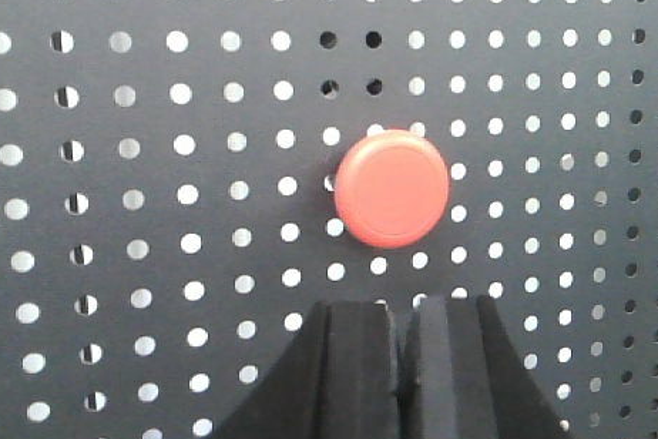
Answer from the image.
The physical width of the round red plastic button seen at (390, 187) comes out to 3.9 centimeters.
